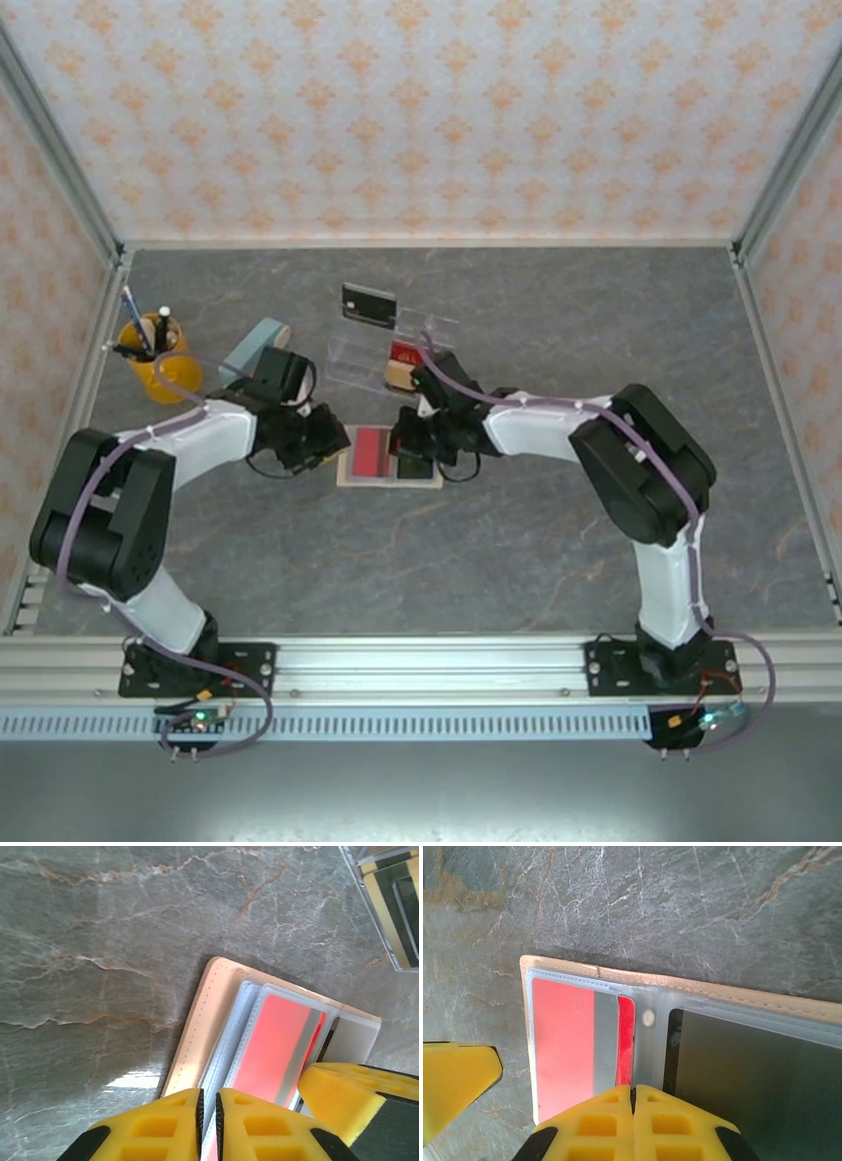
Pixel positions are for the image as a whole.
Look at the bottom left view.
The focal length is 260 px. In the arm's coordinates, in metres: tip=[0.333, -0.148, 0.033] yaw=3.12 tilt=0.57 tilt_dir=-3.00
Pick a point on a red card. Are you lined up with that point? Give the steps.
Red card: pixel (275, 1043)
Spot straight below the gripper: (185, 1073)
Error right in the image ≈ 0.050 m
Error up in the image ≈ -0.001 m
Image right, in the arm's axes = (cos(yaw), sin(yaw)) = (cos(3.12), sin(3.12)) = (-1.000, 0.022)
Image up, in the arm's axes = (-sin(yaw), cos(yaw)) = (-0.022, -1.000)
Move = error right × image right + error up × image up = 0.050 × (-1.000, 0.022) + (-0.001) × (-0.022, -1.000) = (-0.050, 0.002) m
Goal = tip + move = (0.333, -0.148) + (-0.050, 0.002) = (0.283, -0.146) m
Distance to move = √((-0.050)² + 0.002²) = 0.050 m
Lined up (within 0.02 m)? 0.050 ≥ 0.02, so no
